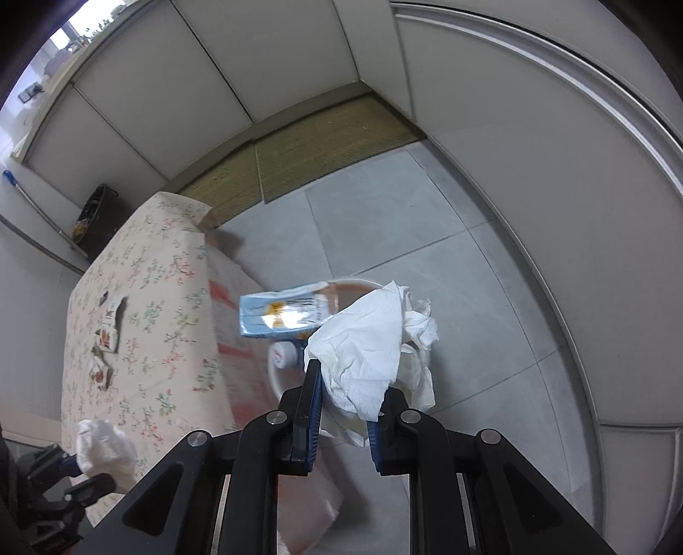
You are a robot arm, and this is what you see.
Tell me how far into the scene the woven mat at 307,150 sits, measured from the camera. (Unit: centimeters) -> Depth: 70.2 centimeters.
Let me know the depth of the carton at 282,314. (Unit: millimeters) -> Roughly 290 millimeters.
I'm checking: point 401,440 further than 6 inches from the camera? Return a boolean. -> False
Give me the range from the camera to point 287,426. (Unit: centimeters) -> The depth is 7.4 centimeters.
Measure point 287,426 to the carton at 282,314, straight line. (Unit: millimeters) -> I'd say 223 millimeters.
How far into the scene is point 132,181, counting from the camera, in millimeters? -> 681 millimeters from the camera.
